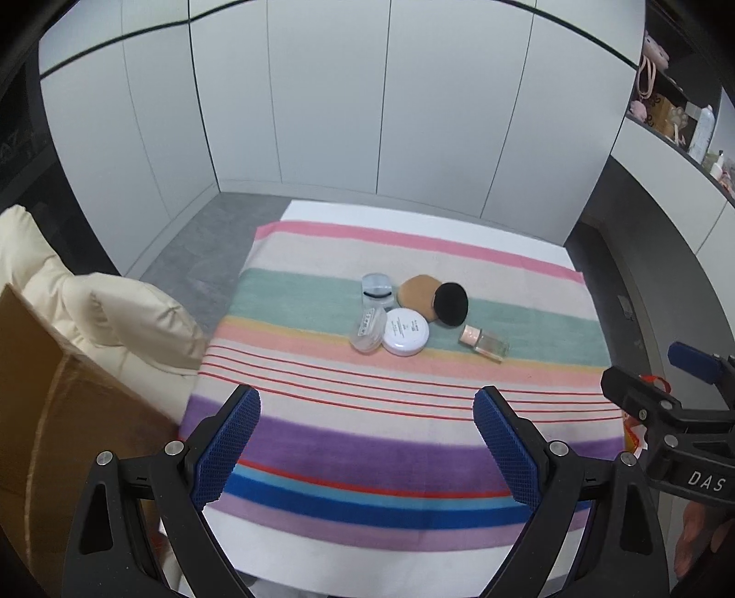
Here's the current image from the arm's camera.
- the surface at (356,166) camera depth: 1.091 meters.
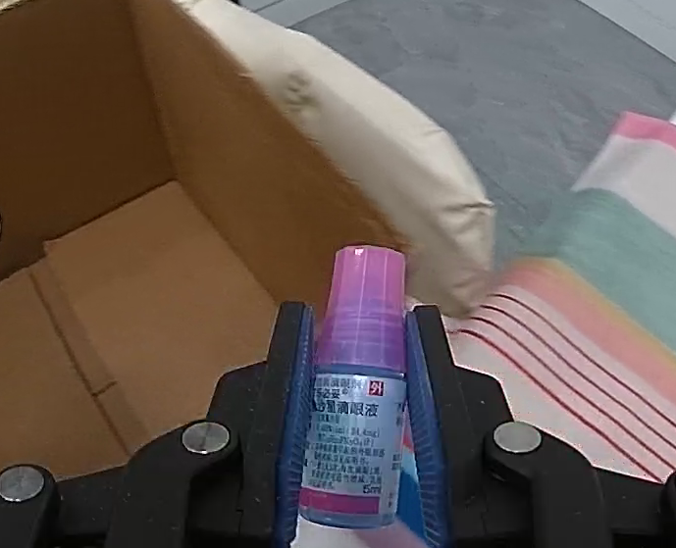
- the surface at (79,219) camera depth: 0.458 meters.
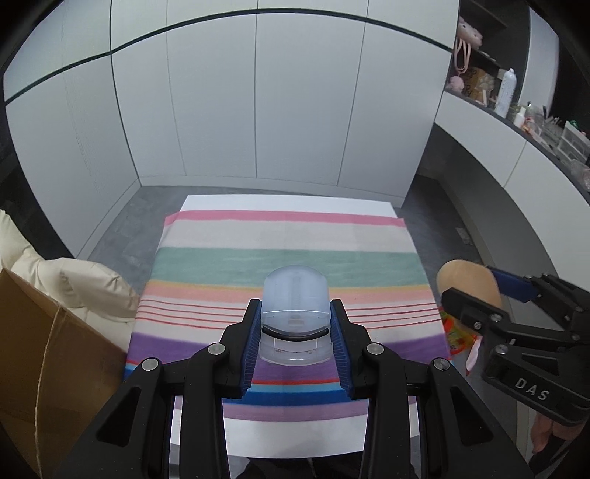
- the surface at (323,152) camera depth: 1.112 meters.
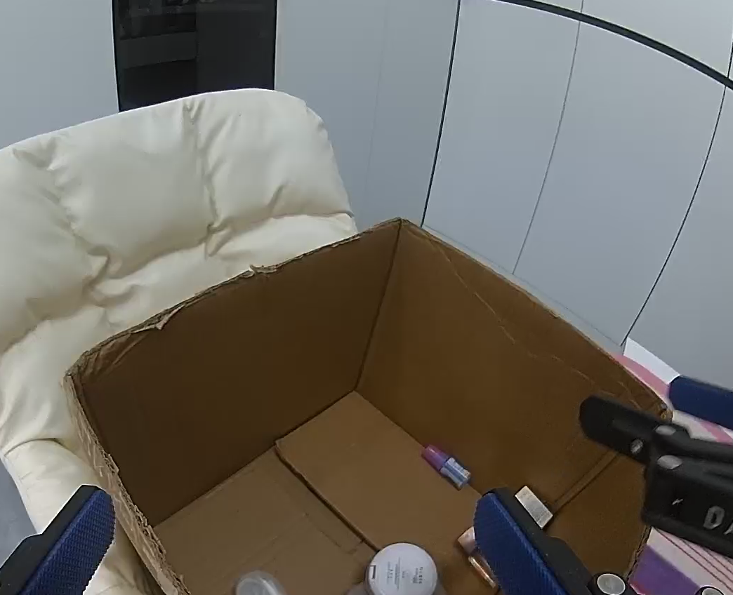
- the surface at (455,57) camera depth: 1.350 meters.
